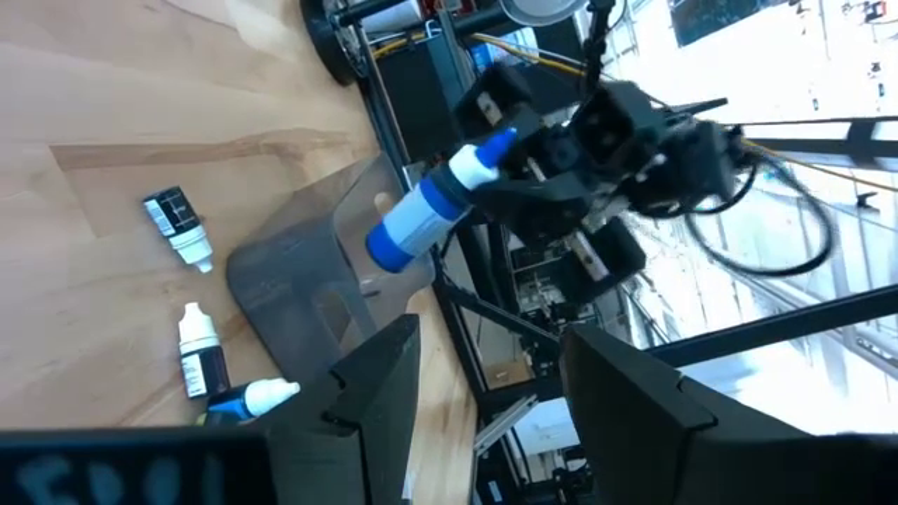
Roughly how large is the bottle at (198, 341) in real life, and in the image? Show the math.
Physical span ≈ 4.0 cm
Edges: (191, 304), (209, 395)
Apparent span = √((209 - 191)² + (395 - 304)²) = 93 px
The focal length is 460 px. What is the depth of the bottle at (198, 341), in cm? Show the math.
Distance = focal length × physical span / apparent span = 460 × 4.0 / 93 = 19.8 cm
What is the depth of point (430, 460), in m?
0.43
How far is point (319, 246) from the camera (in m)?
0.23
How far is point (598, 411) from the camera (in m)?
0.09
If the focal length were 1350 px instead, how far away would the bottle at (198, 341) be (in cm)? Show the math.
Distance = focal length × physical span / apparent span = 1350 × 4.0 / 93 = 58.1 cm
